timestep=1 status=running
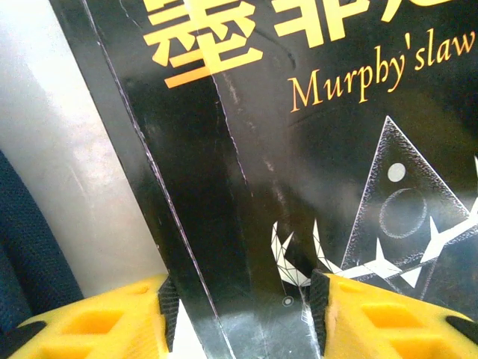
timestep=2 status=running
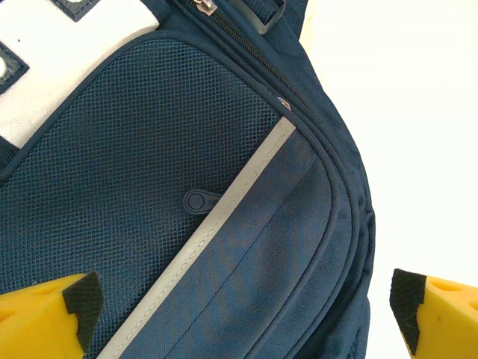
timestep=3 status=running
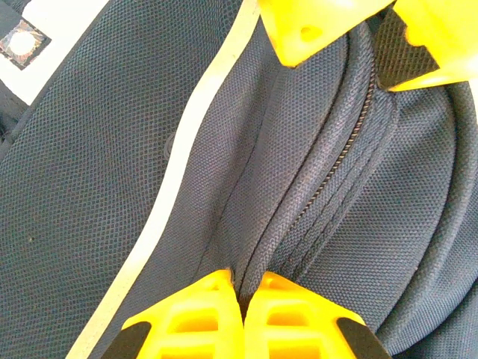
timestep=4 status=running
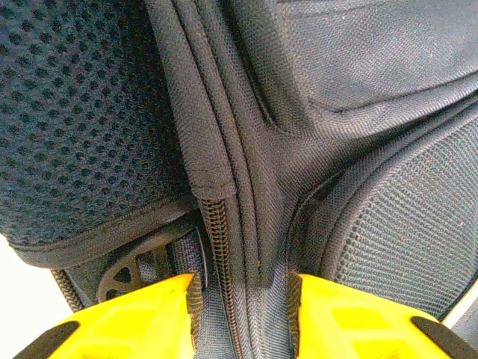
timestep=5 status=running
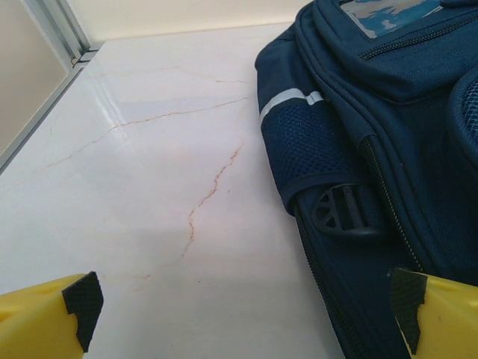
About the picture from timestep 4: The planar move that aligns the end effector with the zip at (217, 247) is 8 millimeters left and 16 millimeters up.
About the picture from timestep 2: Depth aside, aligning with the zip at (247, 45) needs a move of 2 millimeters right and 68 millimeters up.
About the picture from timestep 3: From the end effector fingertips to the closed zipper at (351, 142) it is 55 millimeters.
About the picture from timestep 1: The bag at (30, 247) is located 62 millimeters from the end effector's fingertips.
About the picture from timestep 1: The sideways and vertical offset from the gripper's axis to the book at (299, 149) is 15 millimeters right and 44 millimeters up.
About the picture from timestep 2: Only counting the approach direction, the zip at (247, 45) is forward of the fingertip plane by 129 millimeters.
